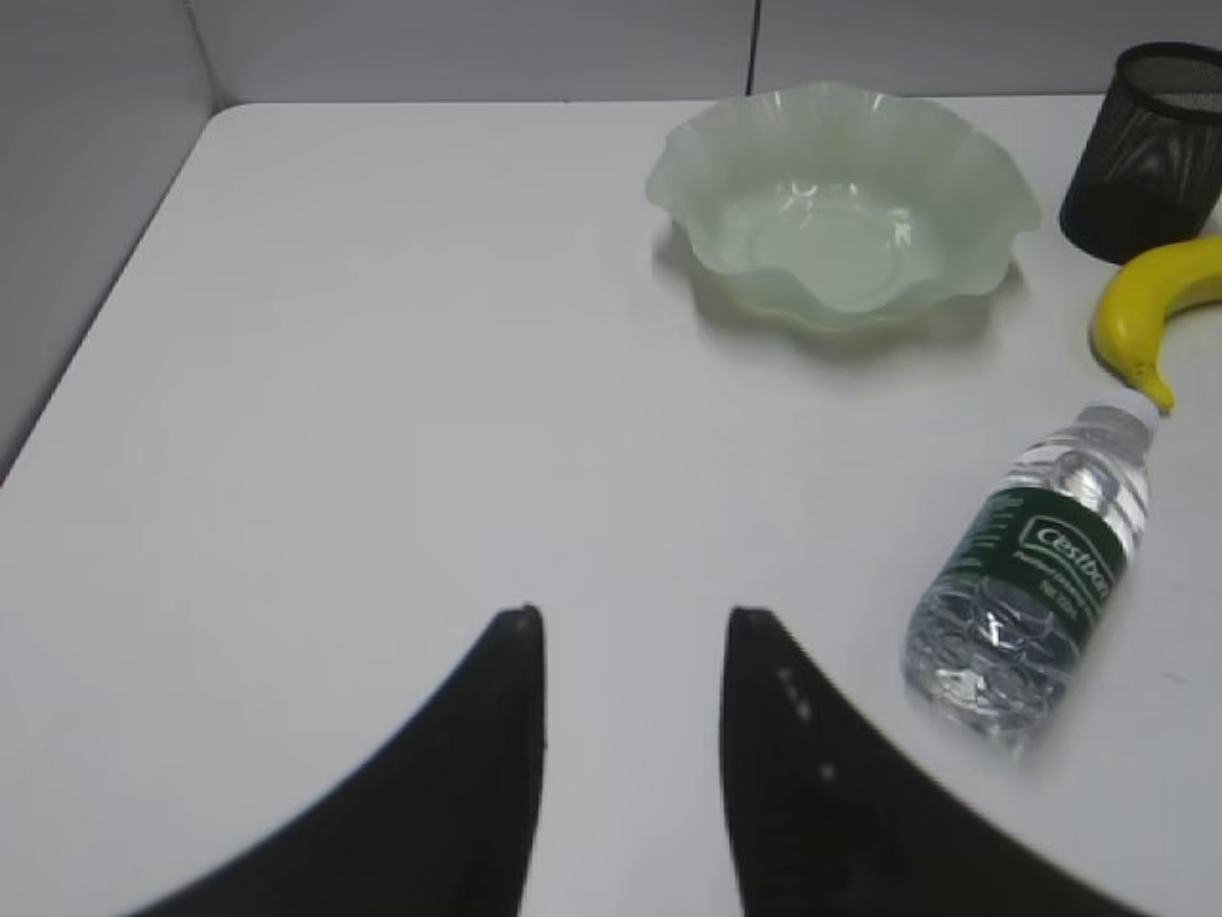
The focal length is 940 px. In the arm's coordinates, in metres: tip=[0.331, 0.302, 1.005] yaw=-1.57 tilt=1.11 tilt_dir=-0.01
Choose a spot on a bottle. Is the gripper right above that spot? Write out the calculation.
Bottle: at (1041, 574)
Going straight down, the gripper lands: below the image
Error right in the image ≈ 0.161 m
Error up in the image ≈ 0.139 m
Image right, in the arm's axes = (cos(yaw), sin(yaw)) = (cos(-1.57), sin(-1.57)) = (0.001, -1.000)
Image up, in the arm's axes = (-sin(yaw), cos(yaw)) = (1.000, 0.001)
Move = error right · image right + error up · image up = 0.161 · (0.001, -1.000) + 0.139 · (1.000, 0.001) = (0.139, -0.161) m
Target = tip + move = (0.331, 0.302) + (0.139, -0.161) = (0.470, 0.141) m
Length of the move = √(0.139² + (-0.161)²) = 0.213 m
Lined up (within 0.02 m)? 0.213 ≥ 0.02, so no
